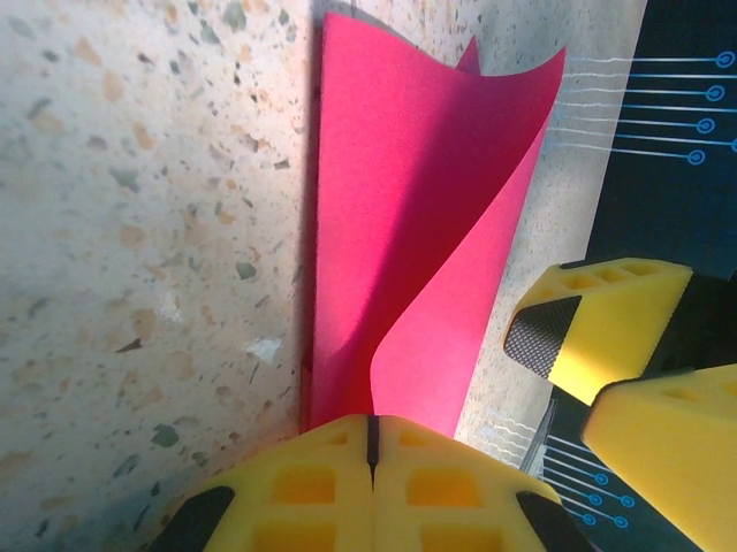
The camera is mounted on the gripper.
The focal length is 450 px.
### Distance of pixel (700,175) from the lens?
54.6 cm

### Distance of pixel (151,317) from the lens?
5.7 cm

### Distance of pixel (143,504) from the lens?
6.3 cm

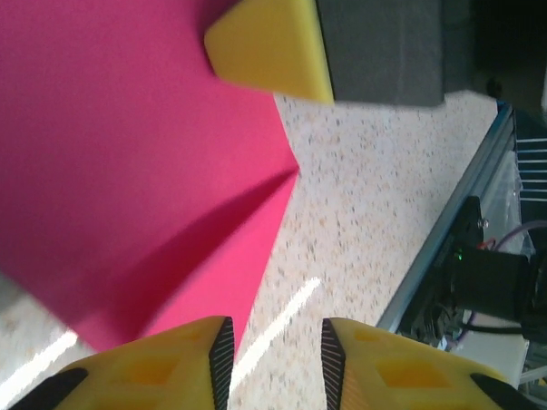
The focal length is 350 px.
### Distance of pixel (299,305) from the lens?
20.1 cm

### Distance of pixel (164,207) from the lens?
13.1 cm

### Distance of pixel (420,256) from the lens?
32.2 cm

